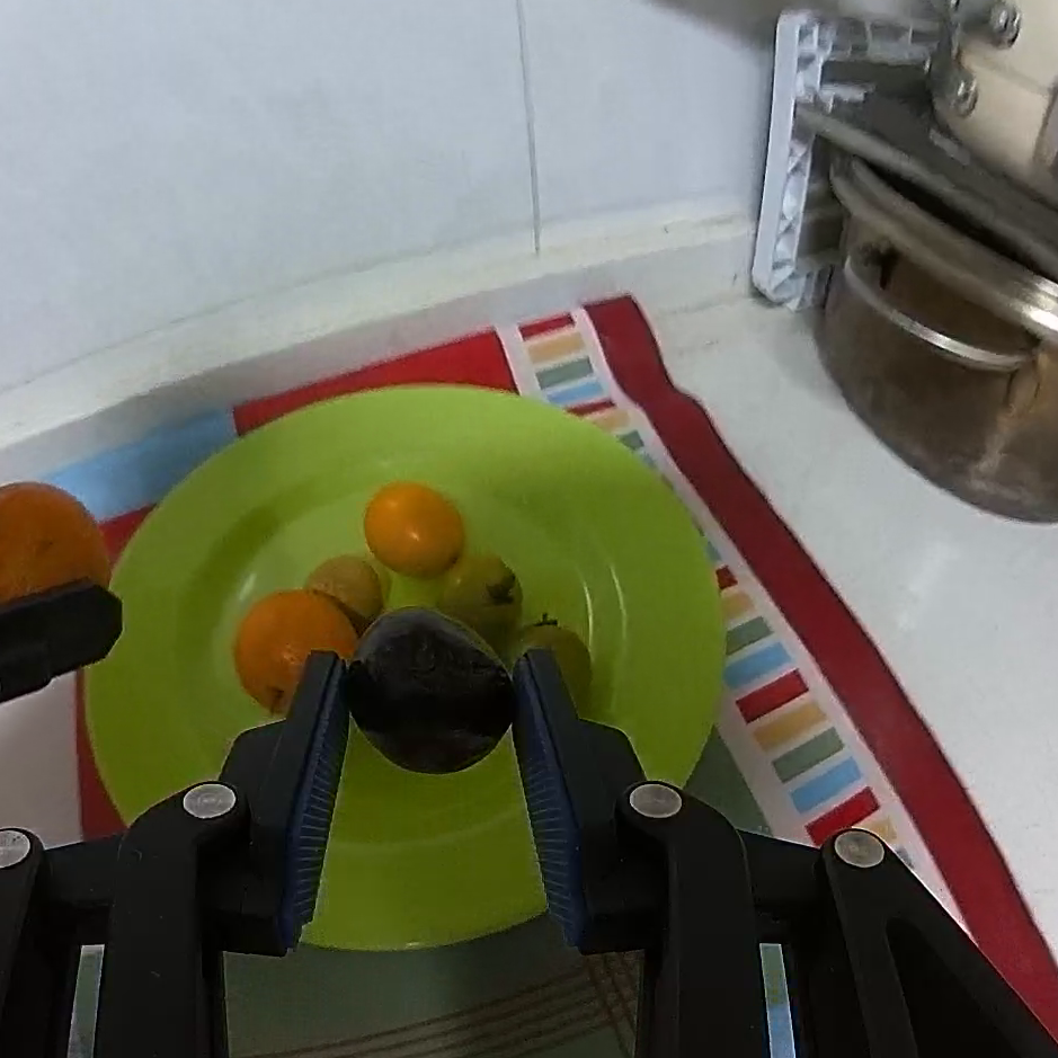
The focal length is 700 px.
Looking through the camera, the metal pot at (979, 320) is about 0.186 metres away.
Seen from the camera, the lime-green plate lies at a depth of 0.174 metres.
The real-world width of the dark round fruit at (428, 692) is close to 0.031 metres.
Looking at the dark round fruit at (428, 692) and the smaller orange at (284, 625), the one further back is the smaller orange.
